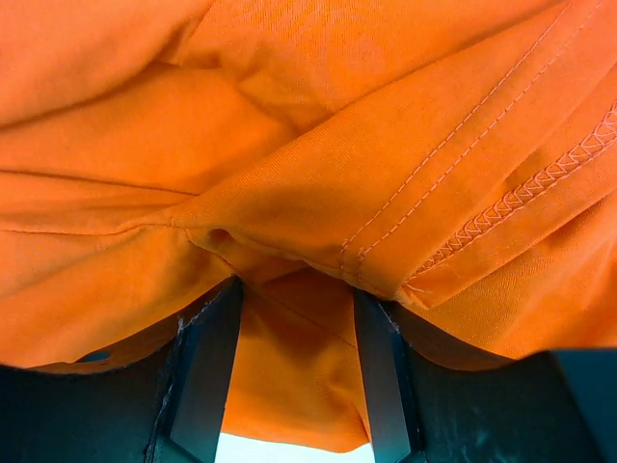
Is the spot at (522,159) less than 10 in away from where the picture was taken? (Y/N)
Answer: Y
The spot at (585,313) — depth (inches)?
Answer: Around 6.2 in
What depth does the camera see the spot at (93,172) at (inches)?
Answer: Around 5.0 in
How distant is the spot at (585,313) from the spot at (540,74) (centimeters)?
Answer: Around 10.5 cm
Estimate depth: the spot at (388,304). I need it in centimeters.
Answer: Around 10.9 cm
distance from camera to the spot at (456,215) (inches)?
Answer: Around 4.5 in
